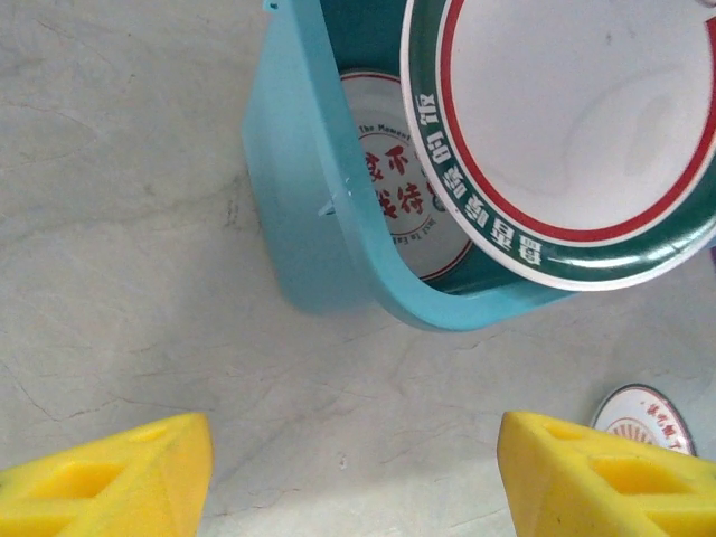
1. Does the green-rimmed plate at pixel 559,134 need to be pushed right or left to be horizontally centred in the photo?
Left
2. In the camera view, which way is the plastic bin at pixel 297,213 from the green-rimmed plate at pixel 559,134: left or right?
Left
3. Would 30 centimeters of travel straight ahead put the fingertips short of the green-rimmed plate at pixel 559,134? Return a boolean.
False
